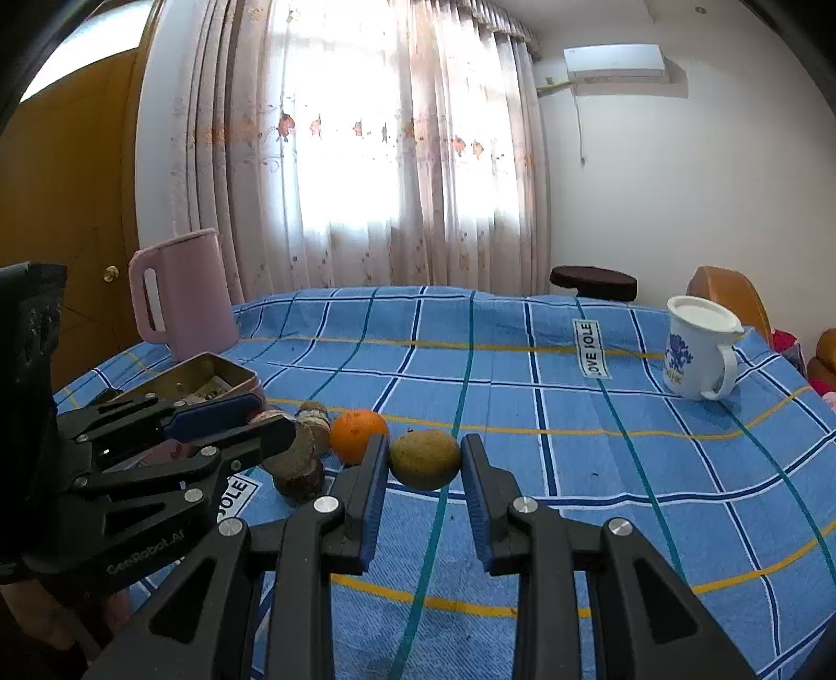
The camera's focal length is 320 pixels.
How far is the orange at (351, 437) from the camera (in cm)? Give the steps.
True size ≈ 4.5 cm
Edge pixels: (335, 454), (376, 412)
Size in the image = sqrt((376 - 335)^2 + (454 - 412)^2) = 59 px
Depth = focal length * true size / size in the image = 320 * 4.5 / 59 = 24.4 cm
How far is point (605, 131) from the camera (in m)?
1.641
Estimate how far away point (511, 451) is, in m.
0.239
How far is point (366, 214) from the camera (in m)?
1.294
